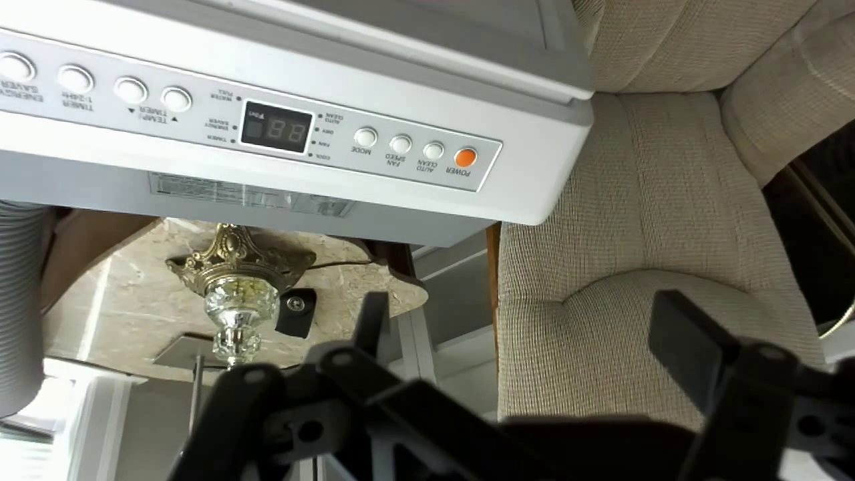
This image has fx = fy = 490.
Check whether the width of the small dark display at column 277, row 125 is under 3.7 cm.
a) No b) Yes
b
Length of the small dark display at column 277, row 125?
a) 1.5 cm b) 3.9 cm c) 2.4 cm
b
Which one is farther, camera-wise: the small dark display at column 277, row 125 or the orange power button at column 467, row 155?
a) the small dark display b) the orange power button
b
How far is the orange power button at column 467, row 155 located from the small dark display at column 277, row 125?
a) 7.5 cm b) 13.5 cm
b
